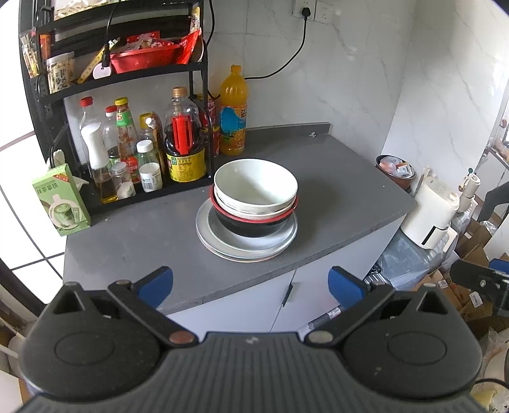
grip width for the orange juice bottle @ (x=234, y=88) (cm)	7.6
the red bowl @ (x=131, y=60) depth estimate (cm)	38.3
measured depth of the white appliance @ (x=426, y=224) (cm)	77.7
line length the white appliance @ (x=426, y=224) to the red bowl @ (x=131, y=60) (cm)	111.8
